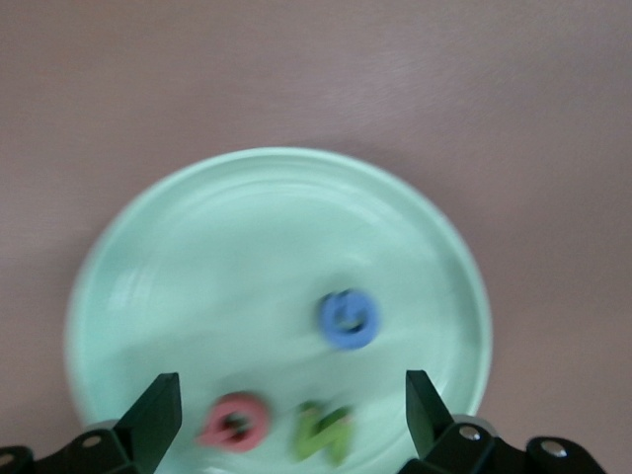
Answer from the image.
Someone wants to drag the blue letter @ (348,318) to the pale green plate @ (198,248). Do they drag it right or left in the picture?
left

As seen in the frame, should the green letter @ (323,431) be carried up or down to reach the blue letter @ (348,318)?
up

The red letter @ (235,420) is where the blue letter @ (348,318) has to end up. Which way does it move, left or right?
left

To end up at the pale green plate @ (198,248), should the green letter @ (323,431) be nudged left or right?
left

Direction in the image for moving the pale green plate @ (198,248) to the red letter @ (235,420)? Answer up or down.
down

